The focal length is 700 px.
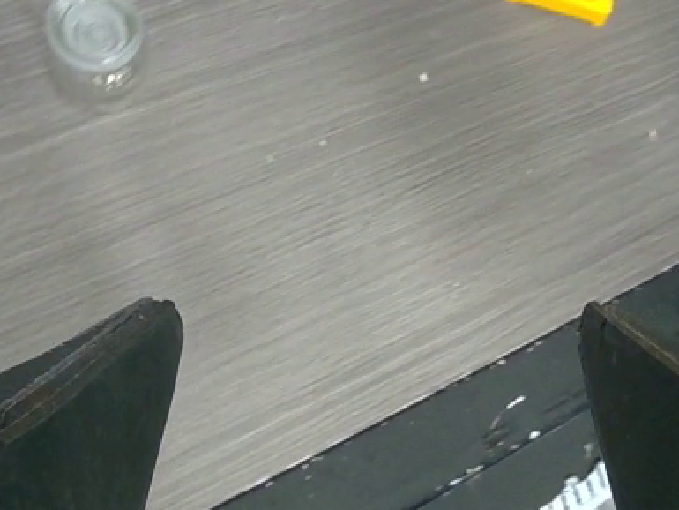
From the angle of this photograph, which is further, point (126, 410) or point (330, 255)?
point (330, 255)

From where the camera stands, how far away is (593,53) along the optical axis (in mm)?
477

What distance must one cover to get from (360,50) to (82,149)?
0.17 meters

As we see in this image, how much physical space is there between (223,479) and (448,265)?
0.615 feet

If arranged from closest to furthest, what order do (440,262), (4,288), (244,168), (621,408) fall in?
(621,408) < (4,288) < (244,168) < (440,262)

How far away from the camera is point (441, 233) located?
44.4cm

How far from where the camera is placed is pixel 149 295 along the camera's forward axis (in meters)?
0.40

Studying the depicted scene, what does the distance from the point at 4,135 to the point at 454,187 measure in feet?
0.86

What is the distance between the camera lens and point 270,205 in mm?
414

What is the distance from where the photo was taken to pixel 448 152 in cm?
44.6

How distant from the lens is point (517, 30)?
1.509 feet

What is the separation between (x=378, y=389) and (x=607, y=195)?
215mm

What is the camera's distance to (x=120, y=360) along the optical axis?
12.0 centimetres

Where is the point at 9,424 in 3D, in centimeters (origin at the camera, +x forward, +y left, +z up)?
(8.7, 4.0, -2.0)

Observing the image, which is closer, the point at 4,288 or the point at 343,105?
the point at 4,288

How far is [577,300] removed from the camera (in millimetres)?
473

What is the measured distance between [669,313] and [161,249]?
0.36m

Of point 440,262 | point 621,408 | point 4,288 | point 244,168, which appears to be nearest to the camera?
point 621,408

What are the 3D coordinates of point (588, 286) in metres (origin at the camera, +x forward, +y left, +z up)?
(0.476, -0.175, -0.022)

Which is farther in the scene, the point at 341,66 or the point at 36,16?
the point at 341,66

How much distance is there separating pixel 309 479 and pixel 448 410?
0.321ft

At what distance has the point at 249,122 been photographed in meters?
0.41

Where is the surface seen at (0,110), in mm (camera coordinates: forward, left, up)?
(374, 177, 76)
